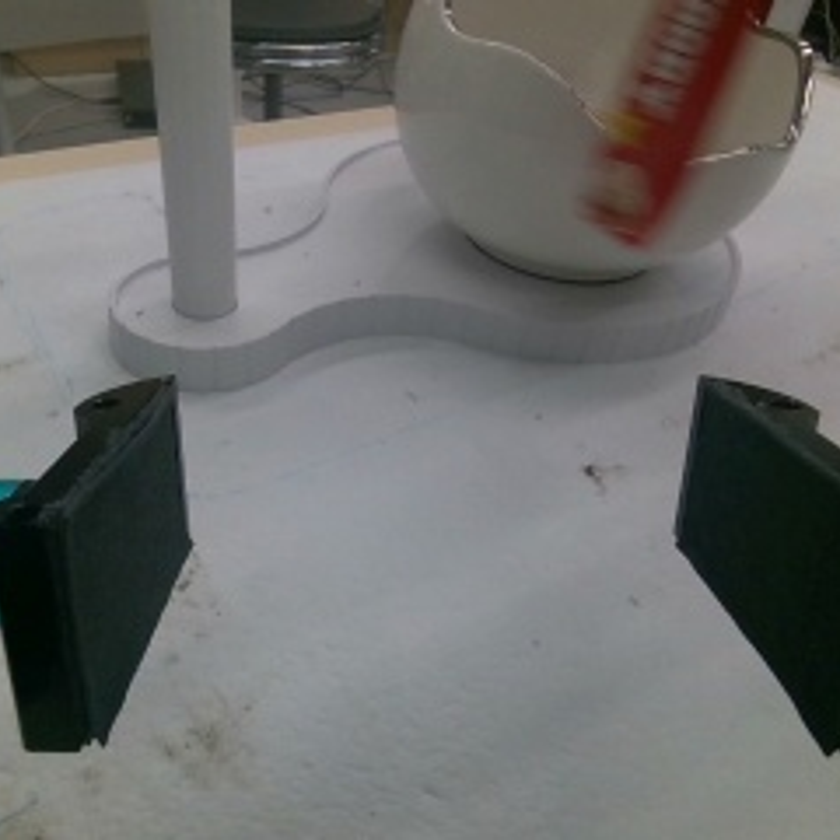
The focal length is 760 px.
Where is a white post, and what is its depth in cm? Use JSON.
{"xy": [204, 232], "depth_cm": 22.1}
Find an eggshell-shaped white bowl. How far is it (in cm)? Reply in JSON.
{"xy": [509, 61], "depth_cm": 21.1}
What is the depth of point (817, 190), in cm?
40.5
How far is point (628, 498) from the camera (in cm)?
21.2
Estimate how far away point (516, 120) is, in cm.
21.9
